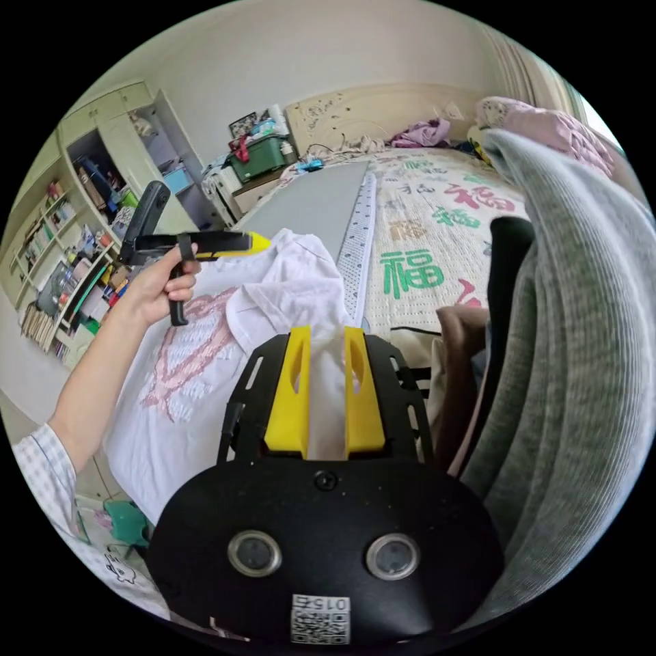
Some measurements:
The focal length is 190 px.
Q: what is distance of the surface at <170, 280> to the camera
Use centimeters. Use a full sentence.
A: Measured from the camera, the surface at <170, 280> is 21.2 centimeters away.
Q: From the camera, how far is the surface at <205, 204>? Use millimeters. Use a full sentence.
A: Along the camera's viewing axis, the surface at <205, 204> is 2098 millimeters out.
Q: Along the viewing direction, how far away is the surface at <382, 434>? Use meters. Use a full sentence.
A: Relative to the camera, the surface at <382, 434> sits at a depth of 0.061 meters.
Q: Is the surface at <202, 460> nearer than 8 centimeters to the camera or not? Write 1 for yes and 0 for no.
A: 0
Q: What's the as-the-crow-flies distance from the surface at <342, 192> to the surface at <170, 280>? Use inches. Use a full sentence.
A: distance from the surface at <342, 192> to the surface at <170, 280> is roughly 24.7 inches
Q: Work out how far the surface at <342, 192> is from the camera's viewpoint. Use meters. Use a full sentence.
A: The range from the camera to the surface at <342, 192> is 0.580 meters.
